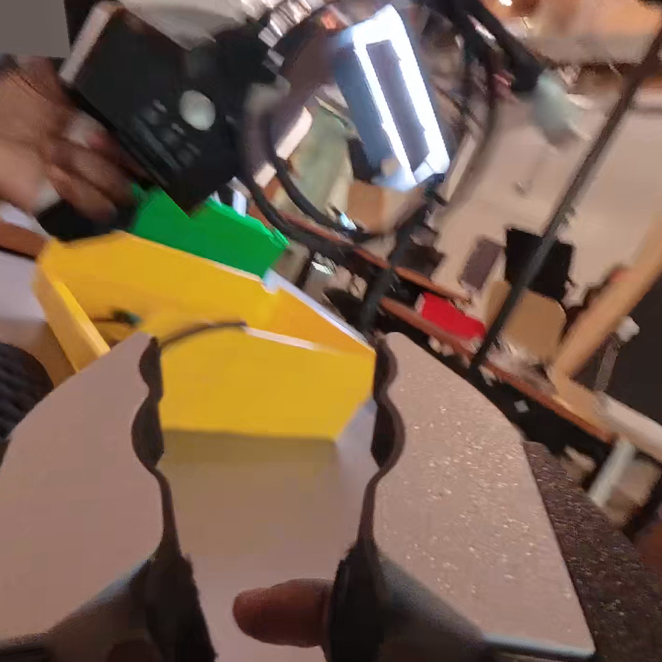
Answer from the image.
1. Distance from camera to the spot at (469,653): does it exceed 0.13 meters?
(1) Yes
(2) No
(2) No
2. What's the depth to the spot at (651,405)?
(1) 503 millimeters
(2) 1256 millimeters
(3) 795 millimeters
(1) 503 millimeters
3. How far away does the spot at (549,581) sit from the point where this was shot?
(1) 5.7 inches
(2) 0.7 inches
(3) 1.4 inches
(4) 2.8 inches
(4) 2.8 inches
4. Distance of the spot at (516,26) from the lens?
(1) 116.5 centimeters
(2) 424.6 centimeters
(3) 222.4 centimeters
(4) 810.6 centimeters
(2) 424.6 centimeters
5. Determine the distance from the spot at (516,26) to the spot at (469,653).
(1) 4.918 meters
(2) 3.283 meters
(1) 4.918 meters
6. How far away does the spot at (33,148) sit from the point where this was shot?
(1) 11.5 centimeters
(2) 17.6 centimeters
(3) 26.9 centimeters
(3) 26.9 centimeters
